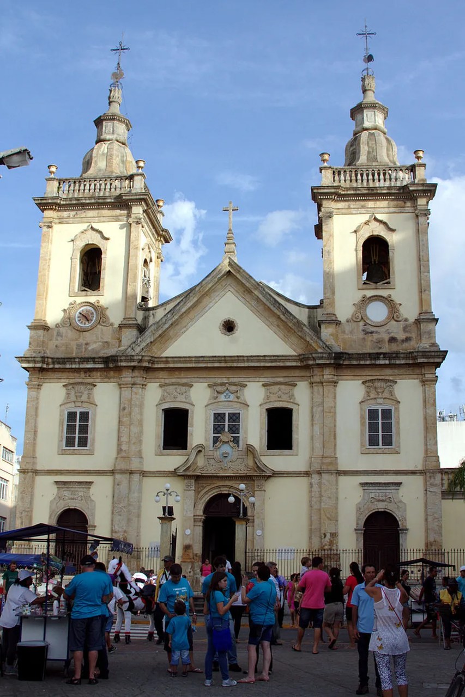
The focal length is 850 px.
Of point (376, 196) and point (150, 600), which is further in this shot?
point (376, 196)

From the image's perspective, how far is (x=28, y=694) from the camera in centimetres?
1096

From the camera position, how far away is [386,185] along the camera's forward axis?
105 feet

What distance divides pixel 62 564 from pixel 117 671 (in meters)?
3.62

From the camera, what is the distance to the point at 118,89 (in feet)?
122

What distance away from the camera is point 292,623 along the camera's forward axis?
22.2m

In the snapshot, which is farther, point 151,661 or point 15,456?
point 15,456

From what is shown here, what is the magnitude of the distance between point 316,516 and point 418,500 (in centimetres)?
347

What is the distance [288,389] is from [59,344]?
8846mm

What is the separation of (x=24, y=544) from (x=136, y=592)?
46.0 feet

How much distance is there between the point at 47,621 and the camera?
12531 mm

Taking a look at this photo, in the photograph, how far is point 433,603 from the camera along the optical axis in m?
18.3

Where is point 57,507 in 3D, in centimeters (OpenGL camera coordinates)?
(-620, -563, -3022)

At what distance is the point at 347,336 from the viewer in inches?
1207

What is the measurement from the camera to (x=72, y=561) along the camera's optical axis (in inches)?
1148

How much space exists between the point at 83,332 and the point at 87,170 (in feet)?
24.8

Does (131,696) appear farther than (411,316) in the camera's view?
No

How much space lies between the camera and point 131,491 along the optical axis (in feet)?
97.0

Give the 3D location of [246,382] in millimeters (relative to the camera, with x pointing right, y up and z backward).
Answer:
(505, -1215, -30406)

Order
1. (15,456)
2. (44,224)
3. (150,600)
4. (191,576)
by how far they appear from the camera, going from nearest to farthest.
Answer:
(150,600) → (191,576) → (44,224) → (15,456)

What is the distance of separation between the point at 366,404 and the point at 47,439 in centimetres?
1152

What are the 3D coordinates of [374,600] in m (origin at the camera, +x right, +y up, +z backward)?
(1.69, -2.99, -10.12)

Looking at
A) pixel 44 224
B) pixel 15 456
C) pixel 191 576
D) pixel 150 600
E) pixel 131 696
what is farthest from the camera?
pixel 15 456
